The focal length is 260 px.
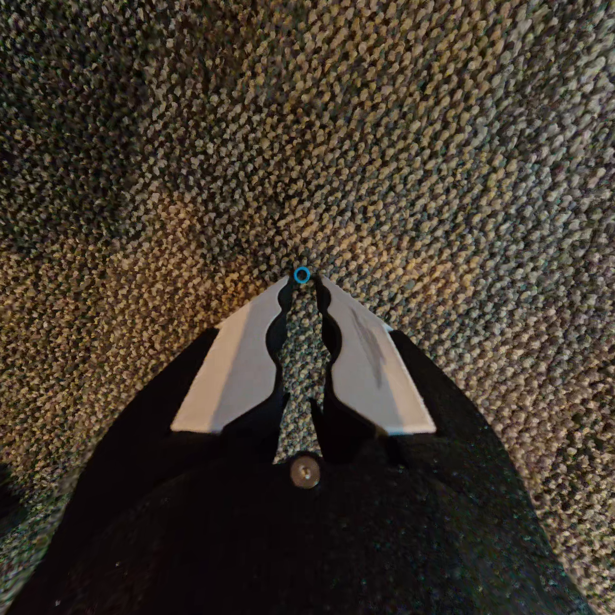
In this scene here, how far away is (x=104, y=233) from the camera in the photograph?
0.163 m

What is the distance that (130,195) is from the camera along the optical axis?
6.19 inches

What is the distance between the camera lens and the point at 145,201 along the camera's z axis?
0.515ft

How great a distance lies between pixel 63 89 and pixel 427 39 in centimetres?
20.7

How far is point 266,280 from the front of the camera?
154 mm

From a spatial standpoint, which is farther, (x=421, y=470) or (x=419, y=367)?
(x=419, y=367)

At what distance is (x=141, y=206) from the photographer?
157mm

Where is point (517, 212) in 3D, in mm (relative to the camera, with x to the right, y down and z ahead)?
(107, -49, 132)

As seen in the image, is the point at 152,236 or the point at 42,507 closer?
the point at 152,236

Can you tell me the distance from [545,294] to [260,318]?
5.81 inches

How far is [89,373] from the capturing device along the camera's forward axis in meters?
0.175

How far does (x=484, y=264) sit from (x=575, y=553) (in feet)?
0.568

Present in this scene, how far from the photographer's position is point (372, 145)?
0.137m

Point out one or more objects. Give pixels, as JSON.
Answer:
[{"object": "tiny blue ring", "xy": [301, 274]}]

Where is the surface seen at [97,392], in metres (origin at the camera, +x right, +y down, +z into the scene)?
(-0.143, 0.058, 0.176)

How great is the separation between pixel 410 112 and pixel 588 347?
0.503 feet

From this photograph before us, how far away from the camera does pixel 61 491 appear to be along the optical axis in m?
0.190

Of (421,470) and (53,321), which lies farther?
(53,321)
